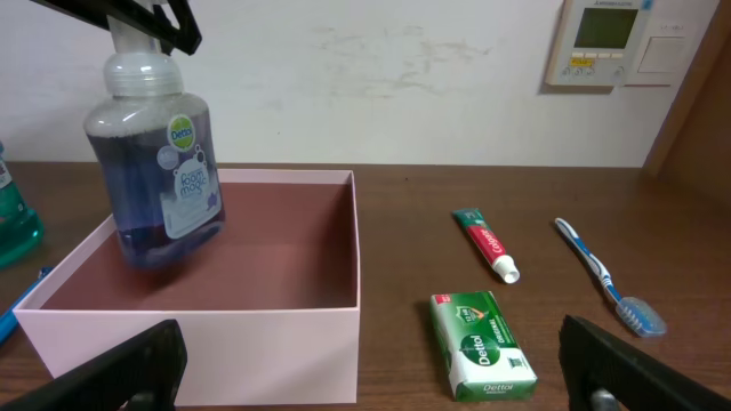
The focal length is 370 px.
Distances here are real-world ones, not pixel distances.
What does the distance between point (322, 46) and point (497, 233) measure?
35.8cm

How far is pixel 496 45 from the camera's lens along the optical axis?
55.5cm

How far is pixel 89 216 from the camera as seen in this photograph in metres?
0.459

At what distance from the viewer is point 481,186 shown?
57.5 cm

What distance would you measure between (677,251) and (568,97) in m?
0.288

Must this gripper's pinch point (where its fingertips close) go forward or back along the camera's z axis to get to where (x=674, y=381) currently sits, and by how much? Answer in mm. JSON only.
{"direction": "back", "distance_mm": 32}

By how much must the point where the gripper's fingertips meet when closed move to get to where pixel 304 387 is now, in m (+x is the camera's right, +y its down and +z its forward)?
(-0.038, 0.088, 0.152)

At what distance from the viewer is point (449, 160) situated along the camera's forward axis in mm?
644

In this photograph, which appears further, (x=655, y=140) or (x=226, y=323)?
(x=655, y=140)

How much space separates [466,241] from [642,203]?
31.5cm

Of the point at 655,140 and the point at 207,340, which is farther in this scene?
the point at 655,140

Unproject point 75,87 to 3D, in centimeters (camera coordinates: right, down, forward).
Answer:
(-42.5, -17.3, 54.4)

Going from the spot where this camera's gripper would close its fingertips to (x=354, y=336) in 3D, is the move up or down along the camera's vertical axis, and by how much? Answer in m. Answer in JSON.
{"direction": "down", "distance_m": 0.045}

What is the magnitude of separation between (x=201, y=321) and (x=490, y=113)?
54.4cm

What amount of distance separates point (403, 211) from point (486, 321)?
0.740 feet

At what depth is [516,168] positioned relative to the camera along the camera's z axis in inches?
25.47

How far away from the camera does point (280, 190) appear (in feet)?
1.252

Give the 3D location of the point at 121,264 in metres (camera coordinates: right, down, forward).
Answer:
(-0.208, 0.052, 0.318)

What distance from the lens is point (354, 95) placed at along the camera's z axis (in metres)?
0.577

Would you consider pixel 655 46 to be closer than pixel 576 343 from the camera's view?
No

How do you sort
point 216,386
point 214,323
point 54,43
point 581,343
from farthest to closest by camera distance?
point 54,43 > point 216,386 > point 214,323 > point 581,343

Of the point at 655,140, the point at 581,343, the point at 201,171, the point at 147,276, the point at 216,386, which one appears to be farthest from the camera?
the point at 655,140

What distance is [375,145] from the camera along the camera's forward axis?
62.0 centimetres

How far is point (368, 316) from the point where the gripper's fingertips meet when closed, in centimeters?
24.3

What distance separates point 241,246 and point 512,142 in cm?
47.6

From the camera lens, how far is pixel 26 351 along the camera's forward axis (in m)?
0.286

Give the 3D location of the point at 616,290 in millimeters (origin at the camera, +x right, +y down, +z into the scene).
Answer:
(257, 88, 372)
